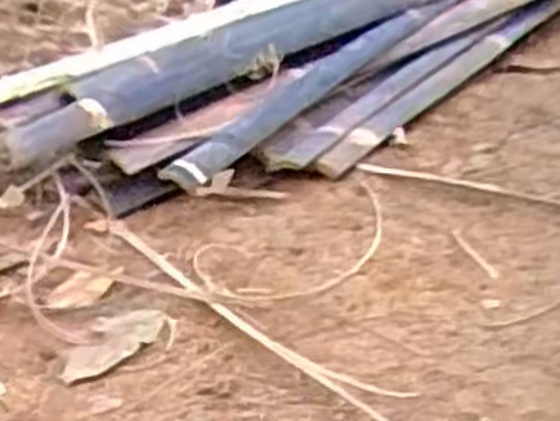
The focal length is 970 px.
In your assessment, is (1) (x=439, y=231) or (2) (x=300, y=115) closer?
(1) (x=439, y=231)

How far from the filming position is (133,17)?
165.5 centimetres

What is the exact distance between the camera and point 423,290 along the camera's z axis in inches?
37.97

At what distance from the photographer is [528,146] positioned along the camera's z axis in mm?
1183

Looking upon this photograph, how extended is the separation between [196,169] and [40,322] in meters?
0.259

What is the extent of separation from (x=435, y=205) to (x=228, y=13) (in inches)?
20.65

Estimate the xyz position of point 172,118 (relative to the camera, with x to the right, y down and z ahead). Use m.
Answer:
(-0.128, -0.108, 1.188)

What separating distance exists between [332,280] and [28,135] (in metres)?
0.423

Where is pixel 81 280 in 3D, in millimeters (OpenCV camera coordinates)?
(-203, 73, 1010)

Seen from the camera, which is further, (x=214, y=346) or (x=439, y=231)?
(x=439, y=231)

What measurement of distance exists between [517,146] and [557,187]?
0.104 m

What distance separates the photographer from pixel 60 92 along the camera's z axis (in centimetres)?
124.2

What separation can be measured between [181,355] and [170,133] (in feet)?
1.129

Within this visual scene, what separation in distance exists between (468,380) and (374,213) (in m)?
0.299

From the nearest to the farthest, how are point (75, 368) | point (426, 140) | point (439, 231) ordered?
point (75, 368) < point (439, 231) < point (426, 140)

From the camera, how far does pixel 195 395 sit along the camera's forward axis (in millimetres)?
850

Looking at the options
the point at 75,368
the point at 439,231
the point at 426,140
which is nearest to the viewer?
the point at 75,368

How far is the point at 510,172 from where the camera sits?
1138 mm

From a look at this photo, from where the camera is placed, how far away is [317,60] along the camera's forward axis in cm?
127.3

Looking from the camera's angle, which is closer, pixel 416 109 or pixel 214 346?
pixel 214 346

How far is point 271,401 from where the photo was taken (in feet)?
2.756

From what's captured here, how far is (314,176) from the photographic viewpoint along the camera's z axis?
3.899 feet

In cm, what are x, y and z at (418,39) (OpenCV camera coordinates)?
(19.2, -23.5, 136.3)
